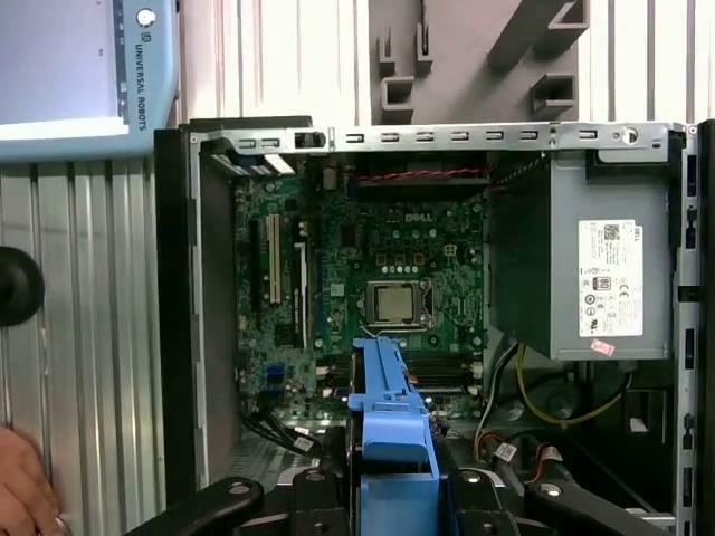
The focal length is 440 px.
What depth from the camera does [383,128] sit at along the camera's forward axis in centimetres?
27.7

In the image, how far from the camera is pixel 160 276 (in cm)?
28.5

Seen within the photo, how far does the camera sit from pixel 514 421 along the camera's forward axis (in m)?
0.443

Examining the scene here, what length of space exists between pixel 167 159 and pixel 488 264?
12.12 inches

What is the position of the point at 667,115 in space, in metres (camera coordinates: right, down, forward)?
(0.314, -0.160, 0.441)

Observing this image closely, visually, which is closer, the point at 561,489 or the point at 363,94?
the point at 561,489

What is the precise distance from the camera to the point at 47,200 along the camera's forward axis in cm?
45.9

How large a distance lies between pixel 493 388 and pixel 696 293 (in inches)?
7.92

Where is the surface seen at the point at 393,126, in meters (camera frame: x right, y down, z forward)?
(0.024, -0.092, 0.277)

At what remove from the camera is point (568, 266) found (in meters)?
0.294

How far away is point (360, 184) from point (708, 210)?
8.75 inches

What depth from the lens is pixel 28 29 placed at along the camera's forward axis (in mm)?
420

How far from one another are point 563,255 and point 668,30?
1.064 feet

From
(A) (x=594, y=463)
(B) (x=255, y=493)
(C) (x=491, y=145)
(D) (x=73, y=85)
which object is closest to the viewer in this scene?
(B) (x=255, y=493)

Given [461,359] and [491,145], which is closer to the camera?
[491,145]

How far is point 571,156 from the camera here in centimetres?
29.0

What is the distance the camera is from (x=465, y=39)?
433mm
